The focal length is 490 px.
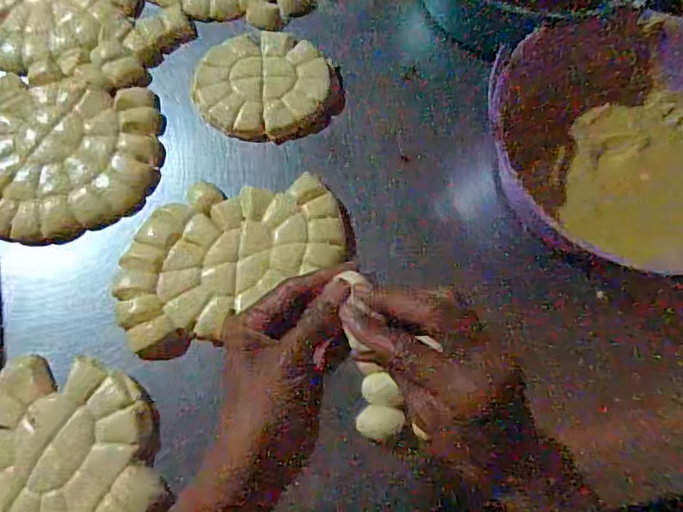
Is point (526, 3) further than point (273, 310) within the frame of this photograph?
Yes

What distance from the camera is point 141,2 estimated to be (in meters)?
0.597

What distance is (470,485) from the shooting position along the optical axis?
33.8 centimetres

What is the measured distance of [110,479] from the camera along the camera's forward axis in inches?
18.69

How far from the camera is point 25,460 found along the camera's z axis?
47.3cm

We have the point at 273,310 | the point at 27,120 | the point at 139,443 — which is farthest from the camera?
the point at 27,120

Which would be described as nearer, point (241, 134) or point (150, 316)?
point (150, 316)

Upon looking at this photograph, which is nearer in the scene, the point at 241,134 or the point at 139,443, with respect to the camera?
the point at 139,443

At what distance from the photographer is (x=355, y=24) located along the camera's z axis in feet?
2.008

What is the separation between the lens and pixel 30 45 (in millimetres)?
576

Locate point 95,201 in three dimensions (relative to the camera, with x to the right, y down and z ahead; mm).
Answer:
(-274, -63, 540)

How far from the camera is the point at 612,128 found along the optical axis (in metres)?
0.549

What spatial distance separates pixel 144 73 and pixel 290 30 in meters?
0.190

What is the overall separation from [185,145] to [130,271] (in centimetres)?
16.1

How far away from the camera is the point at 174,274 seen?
0.517 metres

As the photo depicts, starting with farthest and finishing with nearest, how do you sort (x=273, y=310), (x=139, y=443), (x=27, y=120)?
(x=27, y=120), (x=139, y=443), (x=273, y=310)

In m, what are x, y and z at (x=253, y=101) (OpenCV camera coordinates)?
(-0.105, -0.186, 0.568)

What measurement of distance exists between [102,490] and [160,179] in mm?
317

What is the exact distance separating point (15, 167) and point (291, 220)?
319mm

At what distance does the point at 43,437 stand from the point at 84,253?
18.0cm

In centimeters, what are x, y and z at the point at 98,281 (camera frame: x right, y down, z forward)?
(-26.0, 2.5, 52.7)

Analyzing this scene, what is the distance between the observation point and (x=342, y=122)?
1.940 ft

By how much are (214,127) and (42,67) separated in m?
0.224
